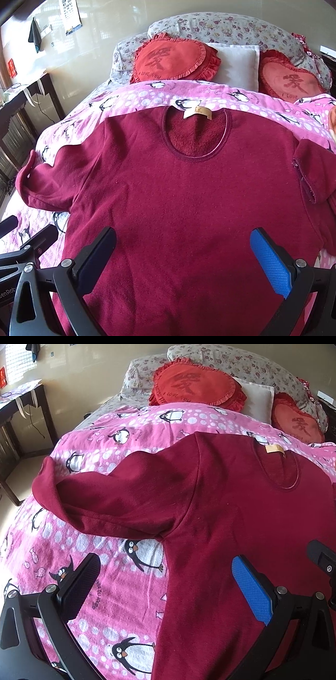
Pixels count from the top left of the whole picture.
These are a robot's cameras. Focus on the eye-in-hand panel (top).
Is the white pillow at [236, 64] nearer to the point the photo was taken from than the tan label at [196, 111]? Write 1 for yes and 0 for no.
0
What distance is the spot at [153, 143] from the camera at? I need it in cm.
24 centimetres.
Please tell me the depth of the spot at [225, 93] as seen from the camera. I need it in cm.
31 centimetres.
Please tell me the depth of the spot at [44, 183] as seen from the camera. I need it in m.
0.25 metres.
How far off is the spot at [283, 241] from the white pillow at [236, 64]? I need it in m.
0.69 metres.
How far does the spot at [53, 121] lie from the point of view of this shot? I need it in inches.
60 inches.
